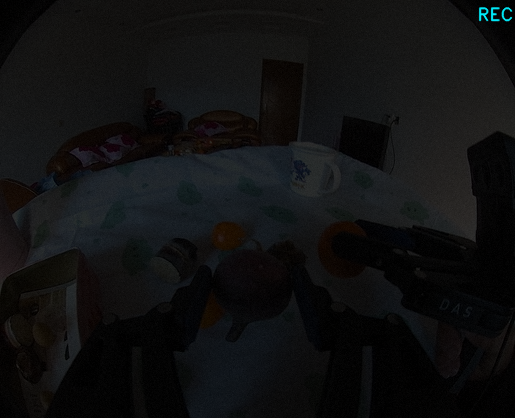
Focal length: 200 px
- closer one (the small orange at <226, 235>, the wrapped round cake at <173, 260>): wrapped round cake
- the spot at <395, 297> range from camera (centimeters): 17.2
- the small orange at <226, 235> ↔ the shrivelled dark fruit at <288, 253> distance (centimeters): 7.1
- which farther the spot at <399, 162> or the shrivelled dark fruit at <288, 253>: spot at <399, 162>
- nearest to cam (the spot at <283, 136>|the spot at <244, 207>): spot at <244, 207>
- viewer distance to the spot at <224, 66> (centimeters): 316.7
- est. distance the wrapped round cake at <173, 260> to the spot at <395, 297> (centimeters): 24.8
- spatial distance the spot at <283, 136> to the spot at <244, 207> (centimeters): 420.7
